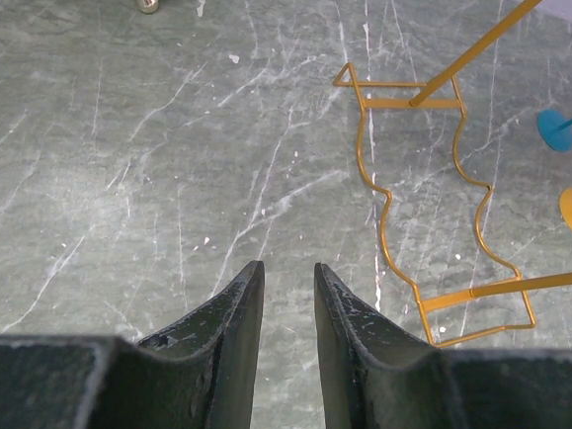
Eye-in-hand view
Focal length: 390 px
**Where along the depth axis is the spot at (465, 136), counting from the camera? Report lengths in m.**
approx. 0.541 m

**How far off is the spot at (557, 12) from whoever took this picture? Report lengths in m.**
approx. 0.705 m

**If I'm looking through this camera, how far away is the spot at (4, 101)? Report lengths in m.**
approx. 0.363 m

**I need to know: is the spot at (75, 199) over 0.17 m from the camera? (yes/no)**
yes

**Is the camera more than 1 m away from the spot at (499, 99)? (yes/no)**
no

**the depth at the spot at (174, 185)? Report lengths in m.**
approx. 0.390 m

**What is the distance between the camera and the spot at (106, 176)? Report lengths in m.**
approx. 0.372 m

